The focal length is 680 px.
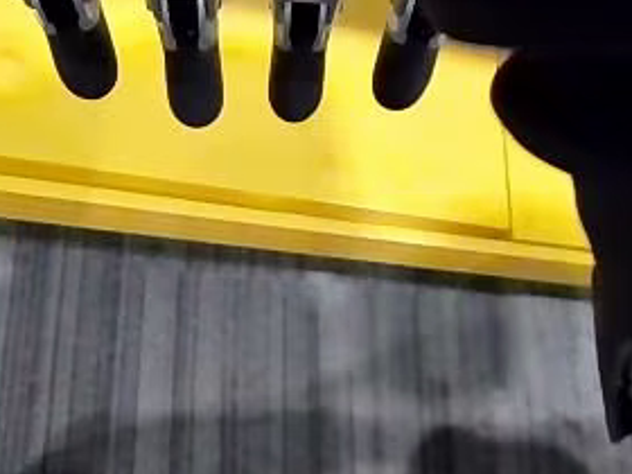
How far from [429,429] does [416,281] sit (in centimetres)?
13.3

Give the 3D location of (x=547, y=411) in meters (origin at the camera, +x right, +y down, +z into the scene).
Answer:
(0.216, 0.163, 0.638)

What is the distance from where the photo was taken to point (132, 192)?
1.314 feet

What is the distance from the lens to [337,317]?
0.611 metres

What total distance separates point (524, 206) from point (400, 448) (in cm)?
24.9

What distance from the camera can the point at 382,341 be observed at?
61.6 centimetres

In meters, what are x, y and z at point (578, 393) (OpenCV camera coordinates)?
(0.252, 0.149, 0.652)

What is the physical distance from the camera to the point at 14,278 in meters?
0.550

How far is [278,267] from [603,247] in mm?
529

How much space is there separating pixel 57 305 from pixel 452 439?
0.353 metres

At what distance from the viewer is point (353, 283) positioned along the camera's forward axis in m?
0.625

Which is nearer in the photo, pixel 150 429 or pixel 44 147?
pixel 44 147

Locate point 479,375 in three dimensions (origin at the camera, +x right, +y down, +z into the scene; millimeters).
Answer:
(151, 128, 631)

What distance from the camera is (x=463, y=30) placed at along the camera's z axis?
0.223 ft

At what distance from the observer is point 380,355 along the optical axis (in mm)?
612

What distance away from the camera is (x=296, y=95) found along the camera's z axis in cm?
19.4

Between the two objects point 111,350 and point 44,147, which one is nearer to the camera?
point 44,147

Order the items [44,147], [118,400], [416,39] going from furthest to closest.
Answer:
[118,400] → [44,147] → [416,39]

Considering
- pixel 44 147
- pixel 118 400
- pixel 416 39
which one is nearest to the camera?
pixel 416 39

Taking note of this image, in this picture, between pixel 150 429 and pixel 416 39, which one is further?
pixel 150 429

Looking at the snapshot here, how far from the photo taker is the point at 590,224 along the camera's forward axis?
87 millimetres

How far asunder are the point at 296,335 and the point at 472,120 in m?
0.245

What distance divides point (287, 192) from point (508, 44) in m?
0.353
